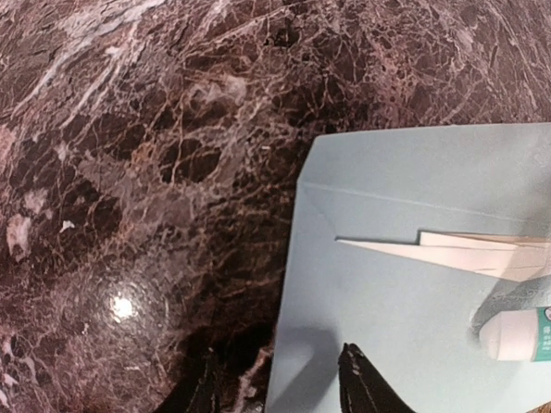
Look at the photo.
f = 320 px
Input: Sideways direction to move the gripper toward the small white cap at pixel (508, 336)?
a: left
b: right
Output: b
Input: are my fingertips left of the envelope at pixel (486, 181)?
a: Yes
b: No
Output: a
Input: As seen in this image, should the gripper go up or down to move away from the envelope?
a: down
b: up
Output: a
